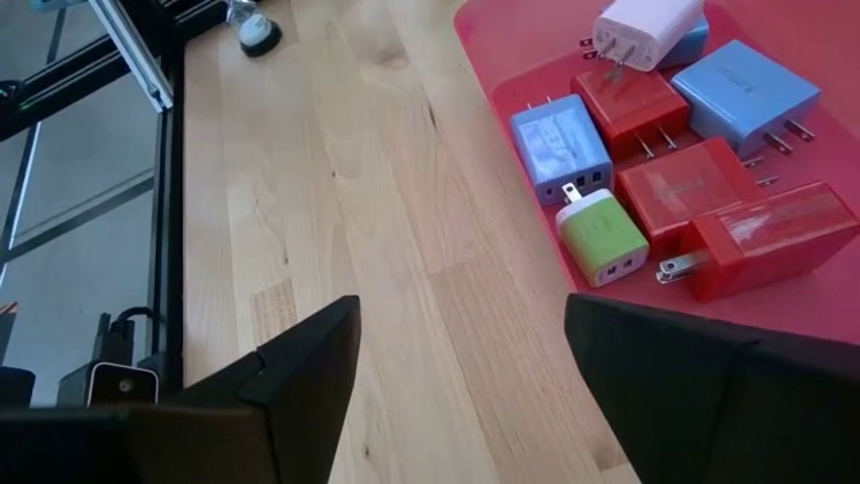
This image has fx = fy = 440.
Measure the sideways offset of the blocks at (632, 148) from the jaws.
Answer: right by 11 cm
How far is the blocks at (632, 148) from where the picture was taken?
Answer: 26 cm
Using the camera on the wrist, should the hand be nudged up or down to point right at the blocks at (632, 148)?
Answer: up
